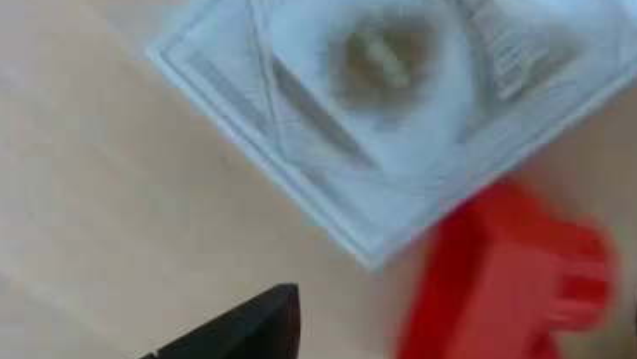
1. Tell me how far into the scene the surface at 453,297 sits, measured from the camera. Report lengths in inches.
5.4 inches.
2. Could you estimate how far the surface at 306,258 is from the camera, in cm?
14.8 centimeters.
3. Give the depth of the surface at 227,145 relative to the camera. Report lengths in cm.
13.5 centimeters.
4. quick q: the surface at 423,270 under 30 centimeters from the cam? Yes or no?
Yes.
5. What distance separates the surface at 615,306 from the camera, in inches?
6.1 inches.
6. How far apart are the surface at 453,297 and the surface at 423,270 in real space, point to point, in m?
0.015 meters.
